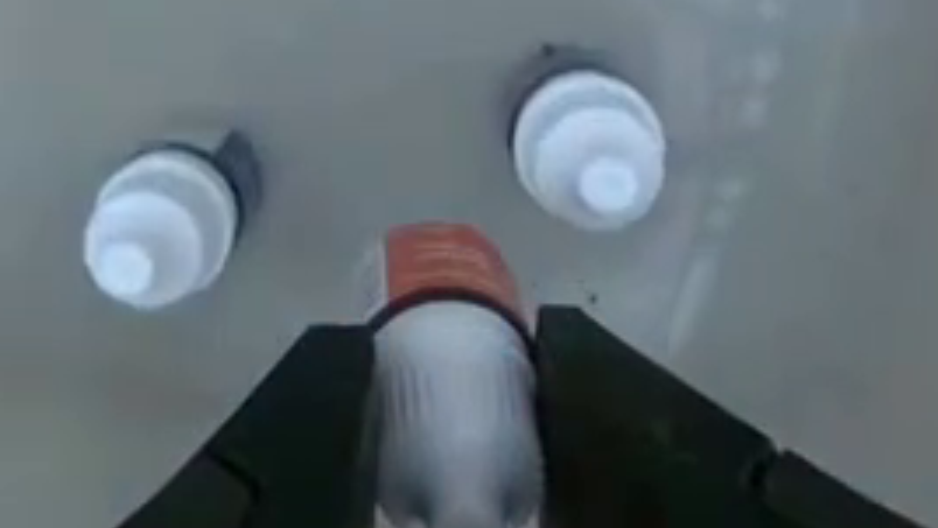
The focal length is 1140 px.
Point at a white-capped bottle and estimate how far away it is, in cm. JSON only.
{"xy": [180, 194], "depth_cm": 15.7}
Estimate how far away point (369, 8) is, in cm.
16.6
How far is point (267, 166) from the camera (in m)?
0.171
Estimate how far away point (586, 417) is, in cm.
8.3
